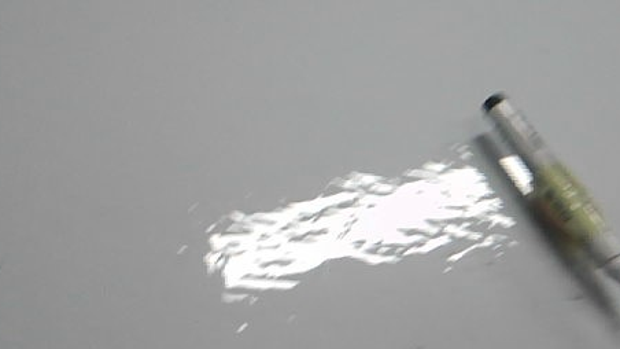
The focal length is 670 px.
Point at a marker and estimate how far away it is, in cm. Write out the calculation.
Pixel: (558, 197)
Opposite edges: (546, 219), (583, 187)
Span in the image = √((583 - 546)² + (219 - 187)²) = 49 px
True span ≈ 2.4 cm
Depth = focal length × true span / span in the image = 670 × 2.4 / 49 = 32.8 cm
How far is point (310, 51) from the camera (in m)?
0.373
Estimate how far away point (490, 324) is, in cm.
31.2
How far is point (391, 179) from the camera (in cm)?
34.2
